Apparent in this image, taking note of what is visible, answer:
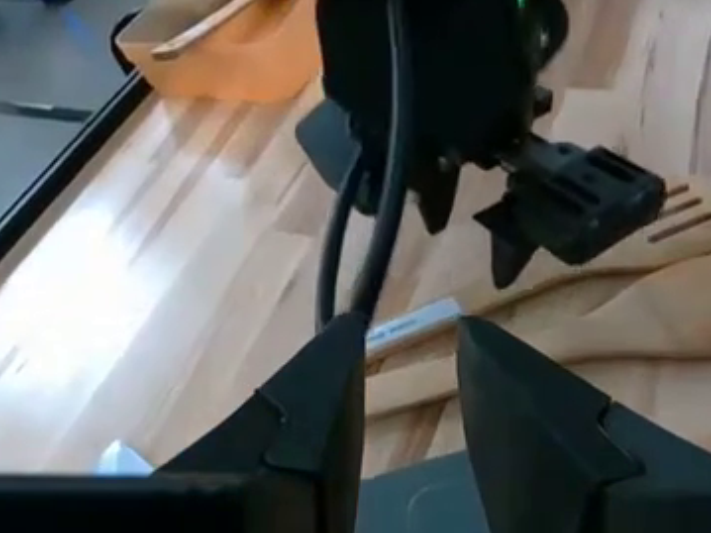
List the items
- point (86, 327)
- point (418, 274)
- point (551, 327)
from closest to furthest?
point (551, 327) → point (418, 274) → point (86, 327)

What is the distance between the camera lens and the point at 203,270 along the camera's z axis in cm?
46.4

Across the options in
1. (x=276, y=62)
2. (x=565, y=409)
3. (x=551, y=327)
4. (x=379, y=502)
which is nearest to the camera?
(x=565, y=409)

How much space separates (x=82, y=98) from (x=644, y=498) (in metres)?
2.81

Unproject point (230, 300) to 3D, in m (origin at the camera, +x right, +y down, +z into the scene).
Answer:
(-0.085, 0.023, 0.438)

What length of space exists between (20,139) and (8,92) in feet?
1.53

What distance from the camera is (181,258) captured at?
47.8cm

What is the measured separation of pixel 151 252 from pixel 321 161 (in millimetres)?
273

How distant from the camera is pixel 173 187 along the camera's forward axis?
0.54 m

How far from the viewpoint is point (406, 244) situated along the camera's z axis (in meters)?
0.42

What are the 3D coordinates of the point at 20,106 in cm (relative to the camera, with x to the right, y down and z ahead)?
(-140.4, -67.3, 262.9)

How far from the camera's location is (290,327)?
40.9 cm

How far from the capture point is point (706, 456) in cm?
6.2

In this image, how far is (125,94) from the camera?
2.073 ft

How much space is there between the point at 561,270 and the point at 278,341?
177 mm

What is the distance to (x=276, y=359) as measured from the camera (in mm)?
396

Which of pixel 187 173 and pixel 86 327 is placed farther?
pixel 187 173

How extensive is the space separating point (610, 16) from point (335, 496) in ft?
1.78

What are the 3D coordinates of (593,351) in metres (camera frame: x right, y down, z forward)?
(0.123, 0.044, 0.335)

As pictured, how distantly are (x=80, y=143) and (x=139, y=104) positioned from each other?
7.9 centimetres

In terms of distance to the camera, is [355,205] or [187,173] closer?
[355,205]

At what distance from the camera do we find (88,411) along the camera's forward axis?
0.41 m

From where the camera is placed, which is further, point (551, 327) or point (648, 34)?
point (648, 34)
